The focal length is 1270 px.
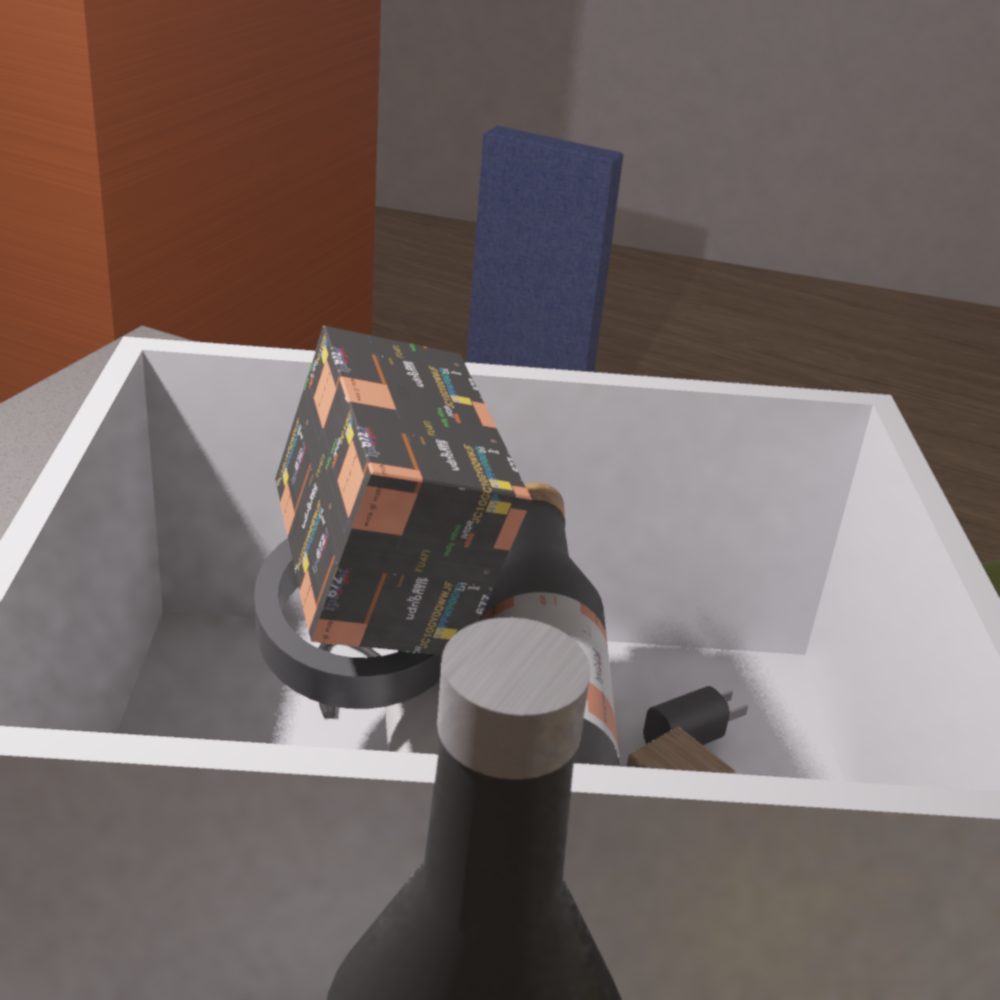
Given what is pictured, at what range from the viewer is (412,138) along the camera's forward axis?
387.2 centimetres

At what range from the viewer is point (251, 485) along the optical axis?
2.249ft

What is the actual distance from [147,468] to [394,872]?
0.319 m

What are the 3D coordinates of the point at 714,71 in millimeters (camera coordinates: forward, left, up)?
(3568, -603, 1204)

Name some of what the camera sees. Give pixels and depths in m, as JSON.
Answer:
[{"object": "plug", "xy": [693, 715], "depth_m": 0.653}]

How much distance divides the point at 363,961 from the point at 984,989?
26.9 centimetres

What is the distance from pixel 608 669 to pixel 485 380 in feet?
0.605

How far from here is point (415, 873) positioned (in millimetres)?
296

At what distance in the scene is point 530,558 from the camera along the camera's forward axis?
57.2 centimetres

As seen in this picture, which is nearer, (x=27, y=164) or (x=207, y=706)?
(x=207, y=706)

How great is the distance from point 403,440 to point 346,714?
221 mm

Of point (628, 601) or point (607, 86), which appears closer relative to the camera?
point (628, 601)

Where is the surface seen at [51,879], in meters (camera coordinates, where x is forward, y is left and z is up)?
(0.432, 0.153, -0.129)

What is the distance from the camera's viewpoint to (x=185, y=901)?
0.437 m

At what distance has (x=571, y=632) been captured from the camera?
52.6cm

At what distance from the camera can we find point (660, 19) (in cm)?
353.0

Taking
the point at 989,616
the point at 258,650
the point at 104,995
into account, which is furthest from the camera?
the point at 258,650

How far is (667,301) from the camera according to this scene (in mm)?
3556
